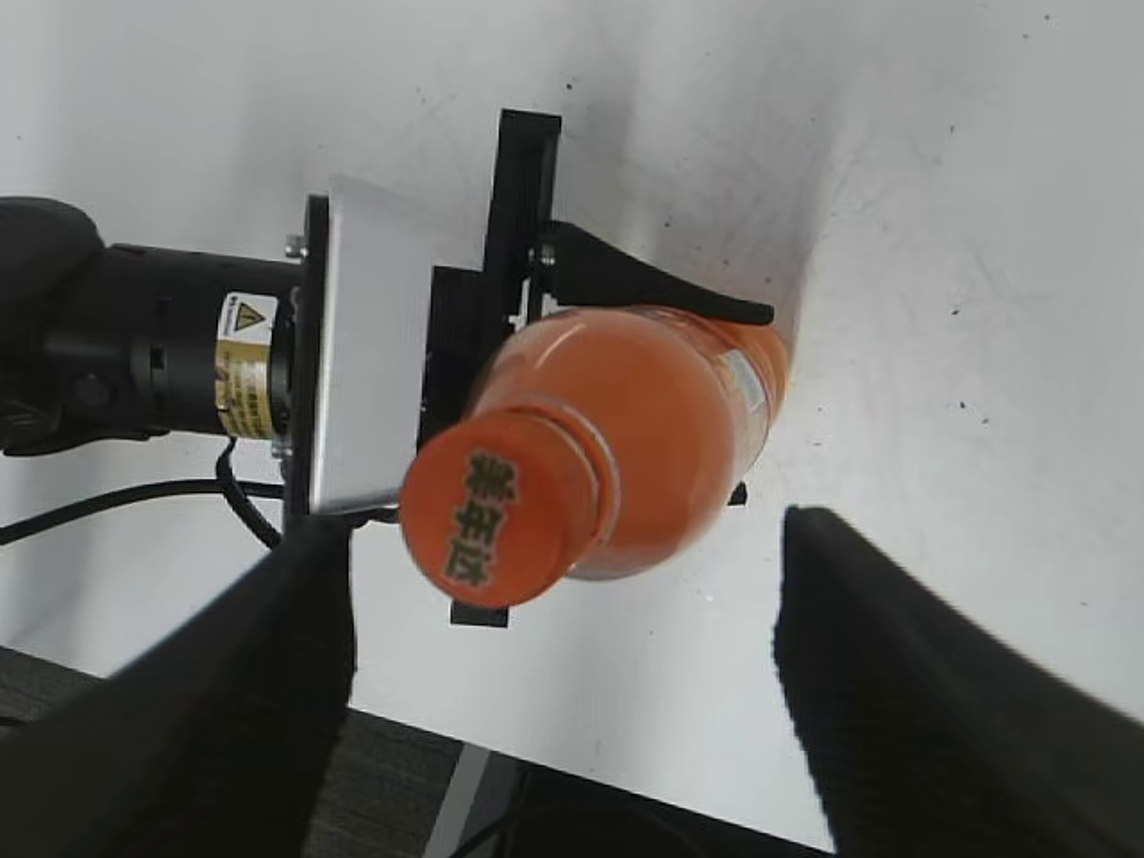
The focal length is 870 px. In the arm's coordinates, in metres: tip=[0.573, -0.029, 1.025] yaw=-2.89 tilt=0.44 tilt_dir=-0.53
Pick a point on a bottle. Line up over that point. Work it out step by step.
Bottle: pixel (614, 428)
Going straight down, the gripper lands at: (599, 545)
Gap right in the picture ≈ -0.003 m
Gap up in the picture ≈ 0.015 m
Picture right, in the arm's axes = (cos(yaw), sin(yaw)) = (cos(-2.89), sin(-2.89)) = (-0.969, -0.249)
Picture up, in the arm's axes = (-sin(yaw), cos(yaw)) = (0.249, -0.969)
Move = gap right · picture right + gap up · picture up = -0.003 · (-0.969, -0.249) + 0.015 · (0.249, -0.969) = (0.007, -0.014) m
New position = tip + move = (0.573, -0.029) + (0.007, -0.014) = (0.580, -0.043) m
Distance to move = √(0.007² + (-0.014)²) = 0.016 m
Already lined up (within 0.02 m)? 0.016 < 0.02, so yes
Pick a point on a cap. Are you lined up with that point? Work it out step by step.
Cap: pixel (503, 490)
Going straight down, the gripper lands at: (599, 545)
Gap right in the picture ≈ -0.012 m
Gap up in the picture ≈ 0.010 m
Picture right, in the arm's axes = (cos(yaw), sin(yaw)) = (cos(-2.89), sin(-2.89)) = (-0.969, -0.249)
Picture up, in the arm's axes = (-sin(yaw), cos(yaw)) = (0.249, -0.969)
Move = gap right · picture right + gap up · picture up = -0.012 · (-0.969, -0.249) + 0.010 · (0.249, -0.969) = (0.014, -0.007) m
New position = tip + move = (0.573, -0.029) + (0.014, -0.007) = (0.587, -0.036) m
Distance to move = √(0.014² + (-0.007)²) = 0.016 m
Lined up (within 0.02 m)? 0.016 < 0.02, so yes
